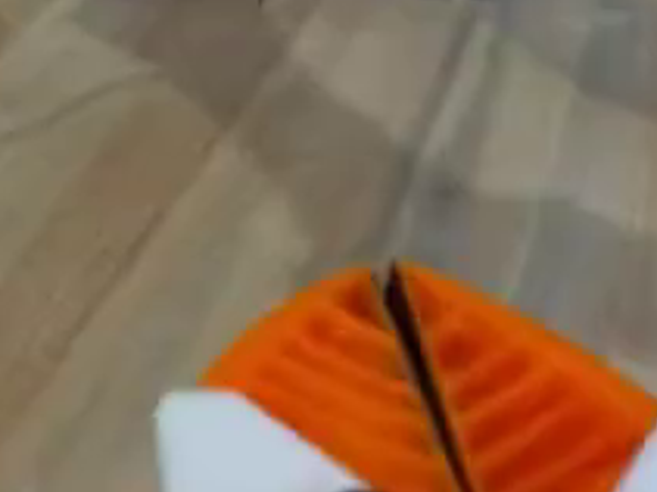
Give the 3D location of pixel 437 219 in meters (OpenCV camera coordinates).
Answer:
(0.045, -0.011, 0.505)

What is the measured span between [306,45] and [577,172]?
0.533 ft

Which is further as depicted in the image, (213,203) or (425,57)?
(425,57)

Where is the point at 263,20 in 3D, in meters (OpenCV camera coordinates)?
(-0.037, -0.127, 0.641)

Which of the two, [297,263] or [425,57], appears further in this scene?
[425,57]

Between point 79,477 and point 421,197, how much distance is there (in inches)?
8.59

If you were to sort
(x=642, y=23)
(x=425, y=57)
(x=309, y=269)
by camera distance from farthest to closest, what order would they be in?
1. (x=642, y=23)
2. (x=425, y=57)
3. (x=309, y=269)

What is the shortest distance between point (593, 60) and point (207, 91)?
209 mm

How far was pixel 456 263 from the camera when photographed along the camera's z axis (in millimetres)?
482

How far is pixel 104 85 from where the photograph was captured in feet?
1.856

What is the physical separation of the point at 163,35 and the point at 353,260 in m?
0.208

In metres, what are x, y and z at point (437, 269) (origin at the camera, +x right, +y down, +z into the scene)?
(0.042, 0.010, 0.476)

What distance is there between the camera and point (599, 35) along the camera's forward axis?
2.171 ft

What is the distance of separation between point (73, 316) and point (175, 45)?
228mm

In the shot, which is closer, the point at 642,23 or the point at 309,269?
the point at 309,269

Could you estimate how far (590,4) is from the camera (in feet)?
2.279

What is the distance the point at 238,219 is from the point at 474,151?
0.128m

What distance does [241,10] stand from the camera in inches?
25.41

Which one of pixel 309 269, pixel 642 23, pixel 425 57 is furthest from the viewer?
pixel 642 23

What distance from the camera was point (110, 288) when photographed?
1.445ft

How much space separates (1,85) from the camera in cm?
55.5

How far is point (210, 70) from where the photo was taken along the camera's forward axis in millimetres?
589

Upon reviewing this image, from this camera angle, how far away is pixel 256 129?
54.6cm
